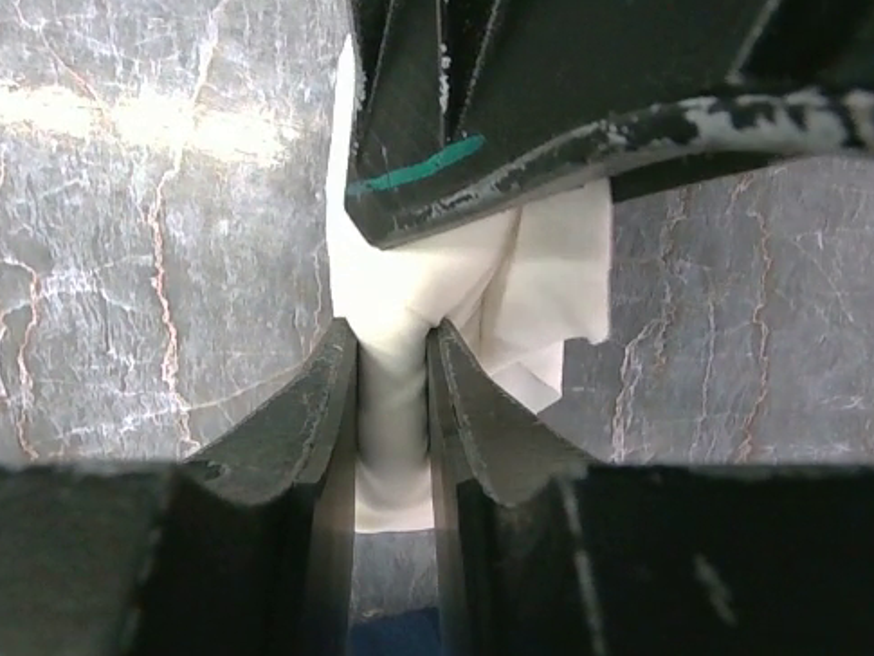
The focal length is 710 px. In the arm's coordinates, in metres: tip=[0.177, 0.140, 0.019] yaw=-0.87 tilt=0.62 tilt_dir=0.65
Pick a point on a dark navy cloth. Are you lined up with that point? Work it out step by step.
Dark navy cloth: at (393, 646)
Going straight down, the gripper lands at: (394, 341)
Error right in the picture ≈ -0.001 m
Error up in the picture ≈ -0.080 m
Picture right, in the arm's axes = (cos(yaw), sin(yaw)) = (cos(-0.87), sin(-0.87)) = (0.645, -0.764)
Picture up, in the arm's axes = (-sin(yaw), cos(yaw)) = (0.764, 0.645)
Move = error right * picture right + error up * picture up = -0.001 * (0.645, -0.764) + (-0.080) * (0.764, 0.645) = (-0.062, -0.051) m
New position = tip + move = (0.177, 0.140) + (-0.062, -0.051) = (0.115, 0.089) m
Length of the move = sqrt((-0.062)^2 + (-0.051)^2) = 0.080 m
Lined up (within 0.02 m)? 0.080 >= 0.02, so no
